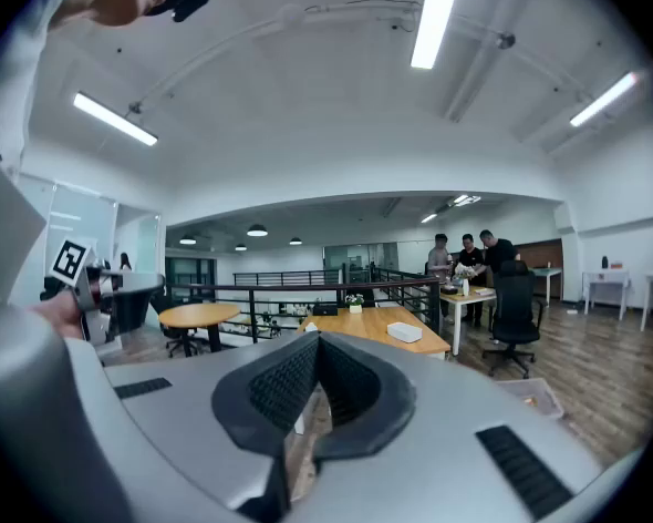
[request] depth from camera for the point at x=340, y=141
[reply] 2.15 meters
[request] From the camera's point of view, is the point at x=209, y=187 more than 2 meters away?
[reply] yep
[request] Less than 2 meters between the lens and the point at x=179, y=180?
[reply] nope
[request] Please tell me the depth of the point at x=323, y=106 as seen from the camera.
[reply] 2.02 meters
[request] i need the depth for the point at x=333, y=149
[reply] 2.17 meters
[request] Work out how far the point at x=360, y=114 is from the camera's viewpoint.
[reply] 2.07 meters
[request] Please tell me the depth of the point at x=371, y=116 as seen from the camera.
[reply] 2.06 meters
